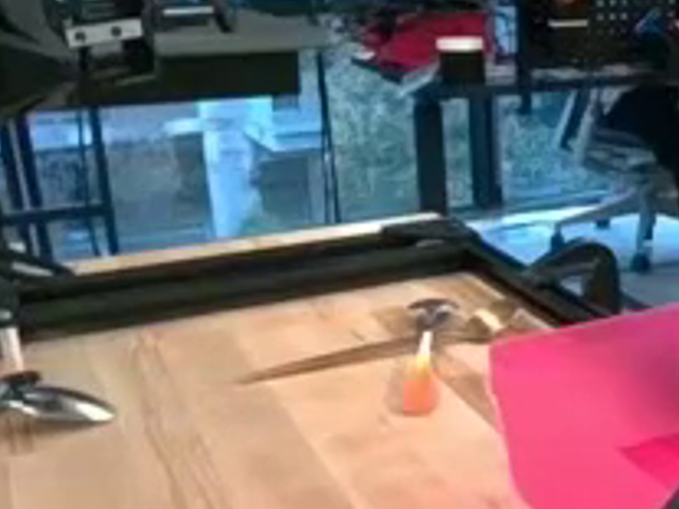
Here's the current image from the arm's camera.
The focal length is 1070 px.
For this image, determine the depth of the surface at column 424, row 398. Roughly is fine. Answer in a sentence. I'd estimate 23 inches.
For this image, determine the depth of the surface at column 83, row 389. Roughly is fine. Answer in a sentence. The depth is 26 inches.
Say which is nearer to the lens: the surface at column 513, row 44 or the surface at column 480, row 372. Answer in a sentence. That would be the surface at column 480, row 372.
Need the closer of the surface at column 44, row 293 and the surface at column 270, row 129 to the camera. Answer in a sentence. The surface at column 44, row 293 is closer to the camera.
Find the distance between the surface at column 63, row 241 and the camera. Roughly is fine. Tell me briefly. 142 inches or so.
